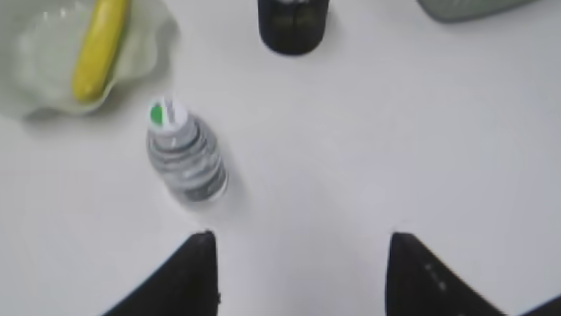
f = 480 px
Looking down the gripper's axis, the fingertips are behind the bottle by 24 cm.
Measured sideways from the fingers, the position of the bottle is 9 cm left.
